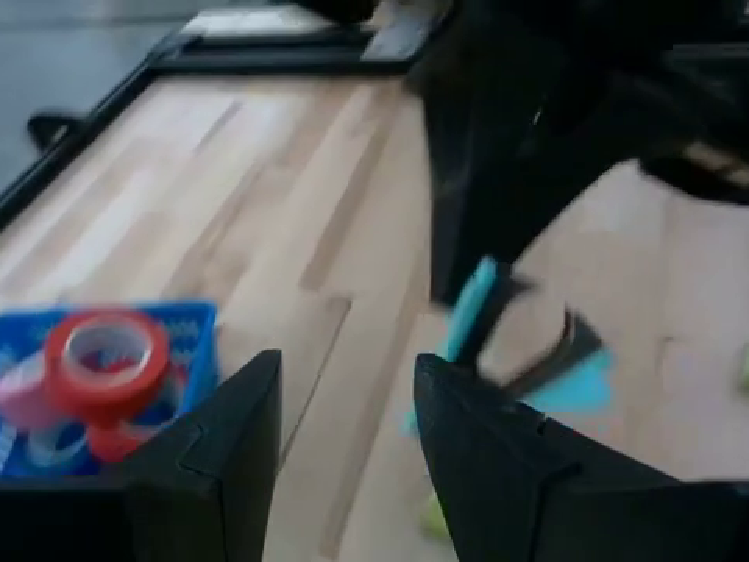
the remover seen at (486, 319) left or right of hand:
right
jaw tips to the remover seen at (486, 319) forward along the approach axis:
2.7 centimetres
